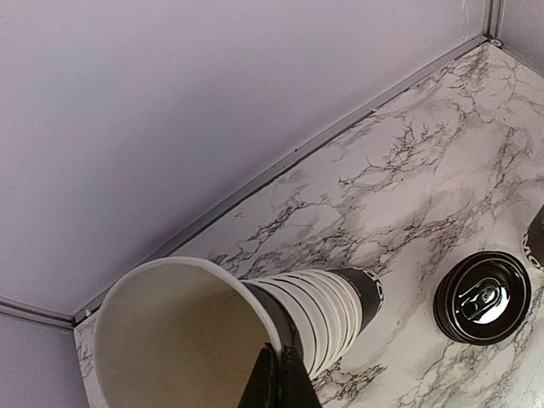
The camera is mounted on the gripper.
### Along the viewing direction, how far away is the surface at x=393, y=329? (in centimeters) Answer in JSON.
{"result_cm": 30.5}

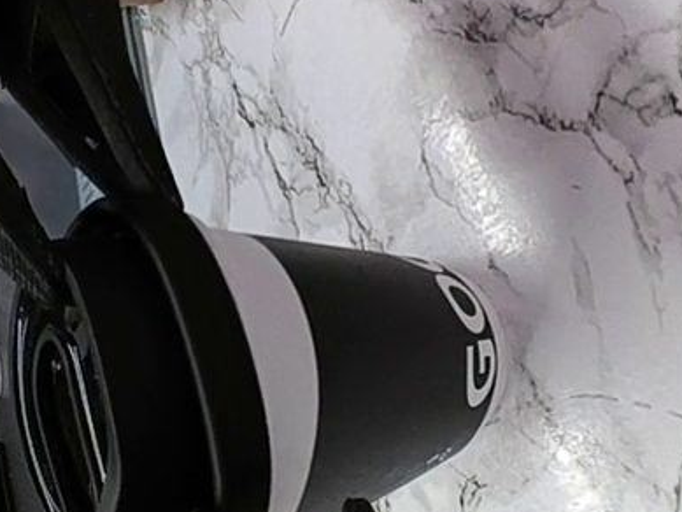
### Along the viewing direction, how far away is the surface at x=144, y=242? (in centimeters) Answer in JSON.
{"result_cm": 9.9}

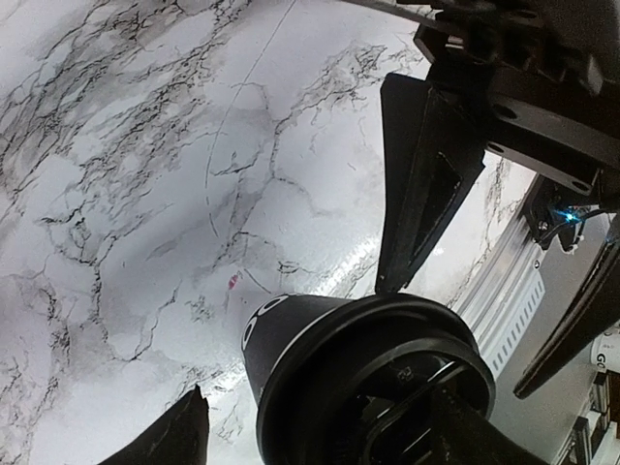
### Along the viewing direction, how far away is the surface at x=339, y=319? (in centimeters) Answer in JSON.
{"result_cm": 9.8}

